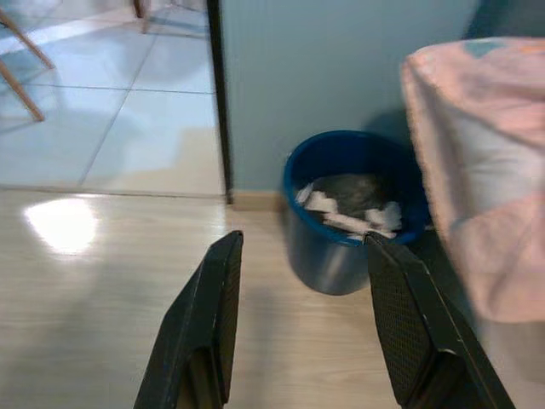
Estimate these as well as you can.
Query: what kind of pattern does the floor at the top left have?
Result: large square tiles with dark lines
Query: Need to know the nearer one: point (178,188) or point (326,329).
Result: point (326,329)
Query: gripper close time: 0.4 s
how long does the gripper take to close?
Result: it takes 0.4 s to close.
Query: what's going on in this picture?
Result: a black two-fingered gripper is reaching over a pale floor toward a round container with crumpled white stuff in it, with a pinkish cloth hanging on the right and a tiled area at the upper left.
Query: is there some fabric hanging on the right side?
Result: yes, there is
